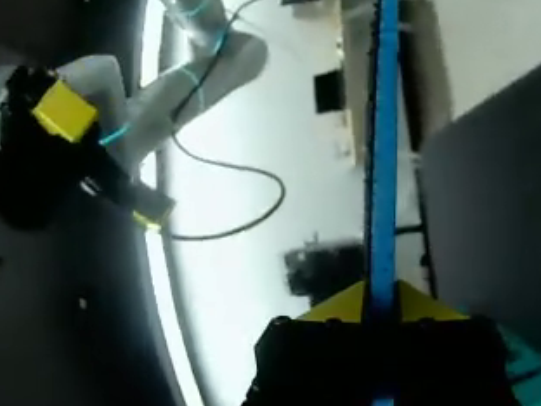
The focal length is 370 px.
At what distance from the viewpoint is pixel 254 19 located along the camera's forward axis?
10.662ft

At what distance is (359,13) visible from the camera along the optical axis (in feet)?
9.509

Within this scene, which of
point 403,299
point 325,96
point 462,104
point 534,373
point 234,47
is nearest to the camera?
point 403,299

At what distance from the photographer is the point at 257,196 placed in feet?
10.709

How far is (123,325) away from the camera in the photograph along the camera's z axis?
320.5 centimetres

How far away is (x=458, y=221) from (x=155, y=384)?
3.553 m

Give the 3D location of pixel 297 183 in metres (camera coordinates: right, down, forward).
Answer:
(0.235, -0.173, 3.198)

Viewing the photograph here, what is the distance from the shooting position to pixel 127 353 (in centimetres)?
317.4

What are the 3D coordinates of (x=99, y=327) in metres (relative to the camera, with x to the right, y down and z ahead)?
(-1.639, 1.153, 2.997)

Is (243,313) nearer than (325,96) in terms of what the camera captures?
No

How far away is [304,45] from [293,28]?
0.702 feet

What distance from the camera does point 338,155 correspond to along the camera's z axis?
3.132 metres

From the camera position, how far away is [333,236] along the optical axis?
315.3 cm

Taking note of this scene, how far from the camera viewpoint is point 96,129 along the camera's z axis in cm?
28.7

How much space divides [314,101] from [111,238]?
2271 millimetres

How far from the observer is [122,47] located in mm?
3173

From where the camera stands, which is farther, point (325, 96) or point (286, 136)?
point (286, 136)

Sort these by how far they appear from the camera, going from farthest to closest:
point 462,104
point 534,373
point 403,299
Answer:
1. point 462,104
2. point 534,373
3. point 403,299

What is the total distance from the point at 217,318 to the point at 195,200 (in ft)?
3.638

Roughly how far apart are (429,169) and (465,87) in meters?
1.602

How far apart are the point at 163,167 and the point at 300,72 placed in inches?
62.02

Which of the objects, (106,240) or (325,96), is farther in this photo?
(106,240)

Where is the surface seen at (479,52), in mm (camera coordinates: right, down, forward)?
(1192, -874, 1752)
